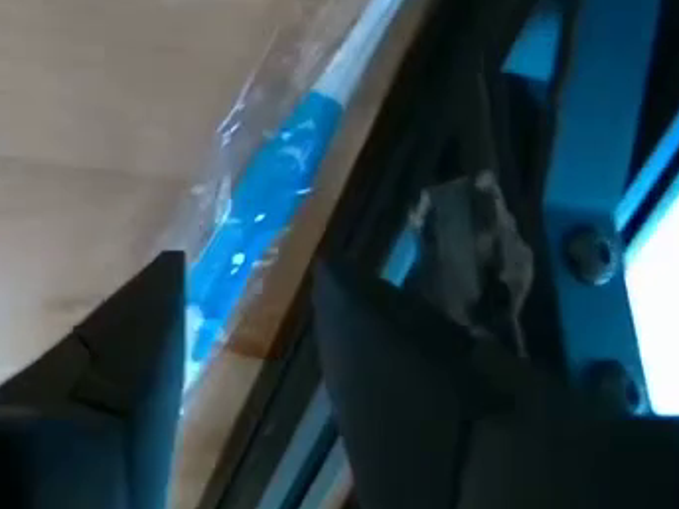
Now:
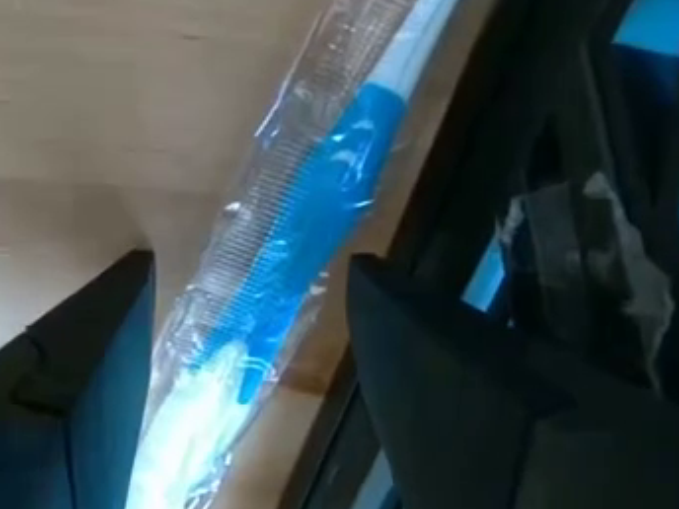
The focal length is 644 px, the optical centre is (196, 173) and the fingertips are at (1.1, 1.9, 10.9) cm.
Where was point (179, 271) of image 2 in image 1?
[143, 244]
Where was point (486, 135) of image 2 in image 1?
[407, 137]
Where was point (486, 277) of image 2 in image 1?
[402, 252]
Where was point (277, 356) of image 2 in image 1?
[226, 321]
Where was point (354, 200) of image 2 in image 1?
[297, 188]
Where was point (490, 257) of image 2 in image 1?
[405, 236]
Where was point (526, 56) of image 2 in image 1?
[438, 75]
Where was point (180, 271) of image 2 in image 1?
[144, 244]
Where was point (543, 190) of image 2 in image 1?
[447, 183]
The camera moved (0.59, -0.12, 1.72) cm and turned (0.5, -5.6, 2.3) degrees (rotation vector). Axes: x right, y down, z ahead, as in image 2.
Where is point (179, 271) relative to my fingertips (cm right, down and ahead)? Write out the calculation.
Match in image 1: (143, 244)
Lens distortion: small
With the camera's turn undone = (143, 244) rotated by (-0.5, 5.6, -2.3) degrees = (209, 250)
Disparity in x = 209 - 179 = 30 px
Pixels from centre = 209 - 196 = 13 px
Depth = (focal length * move right - pixels from centre * move ahead) / disparity = (644 * 0.59 - 13 * 1.72) / 30 = (379.96 - 22.36) / 30 = 357.6 / 30 = 11.9 cm
Right of the camera = (x - centre x) * depth / focal length = (179 - 196) * 11.9 / 644 = -0.3 cm
Down from the camera = (y - centre y) * depth / focal length = (271 - 173) * 11.9 / 644 = 1.8 cm
From the fingertips = (right, down, depth) - fingertips = (-0.3, 1.8, 11.9) - (1.1, 1.9, 10.9) = (-1.4, -0.1, 1.0) cm
Between the fingers? maybe
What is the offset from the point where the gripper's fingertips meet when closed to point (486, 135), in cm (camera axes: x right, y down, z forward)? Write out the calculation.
Match in image 1: (407, 137)
Lens distortion: small
With the camera's turn undone = (407, 137) rotated by (-0.5, 5.6, -2.3) degrees = (478, 131)
Disparity in x = 478 - 486 = -8 px, too small to triangulate
Depth ~ 10.3 cm
Right of the camera = (x - centre x) * depth / focal length = (486 - 196) * 10.3 / 644 = 4.6 cm
Down from the camera = (y - centre y) * depth / focal length = (135 - 173) * 10.3 / 644 = -0.6 cm
From the fingertips = (right, down, depth) - fingertips = (4.6, -0.6, 10.3) - (1.1, 1.9, 10.9) = (3.5, -2.5, -0.6) cm
Between the fingers? no
